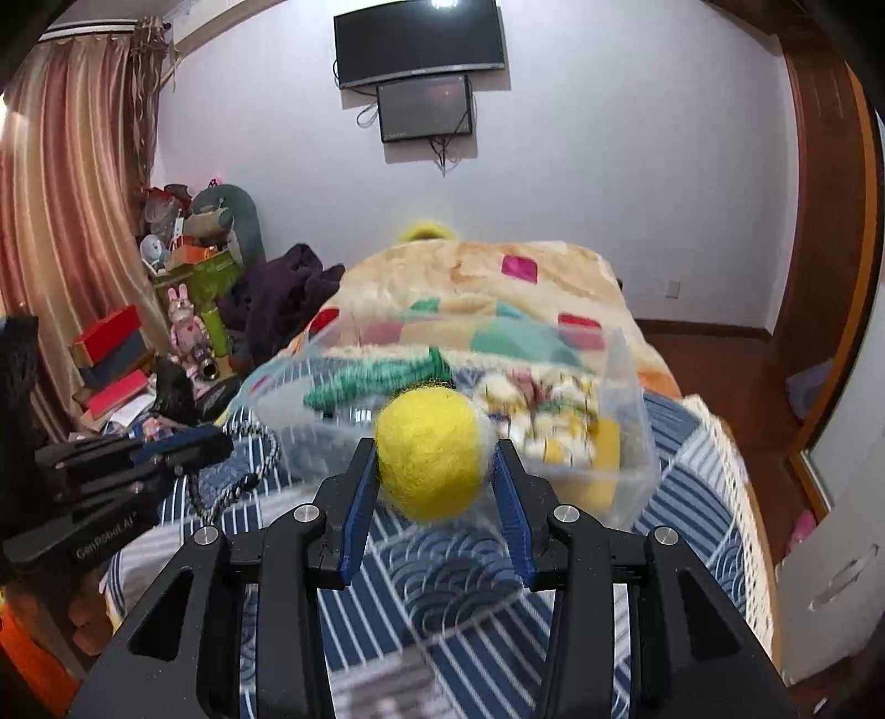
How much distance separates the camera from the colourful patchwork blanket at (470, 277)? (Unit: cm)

71.6 centimeters.

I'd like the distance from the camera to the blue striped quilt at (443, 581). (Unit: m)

0.172 meters.

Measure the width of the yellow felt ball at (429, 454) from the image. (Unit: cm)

3.6 centimeters.

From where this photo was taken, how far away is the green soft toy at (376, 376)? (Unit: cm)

24.4 centimeters.

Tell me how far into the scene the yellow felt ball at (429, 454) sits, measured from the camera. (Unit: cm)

9.5 centimeters.

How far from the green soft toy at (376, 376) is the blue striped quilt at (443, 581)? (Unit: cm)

14.6 centimeters.

